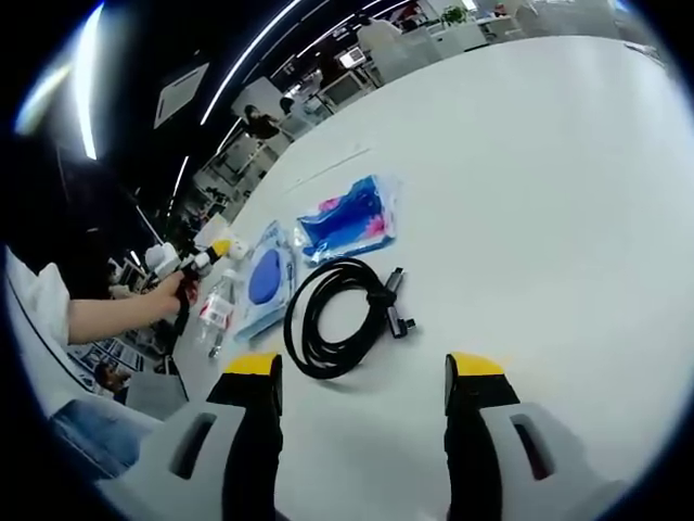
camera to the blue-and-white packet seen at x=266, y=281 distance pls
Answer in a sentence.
In this image, the depth of the blue-and-white packet seen at x=266, y=281 is roughly 32.7 cm.

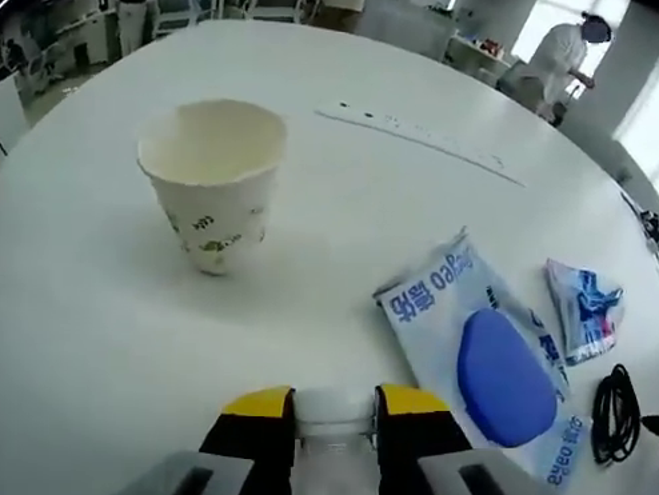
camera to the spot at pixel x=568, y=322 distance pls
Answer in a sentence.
In this image, the depth of the spot at pixel x=568, y=322 is roughly 17.9 cm.

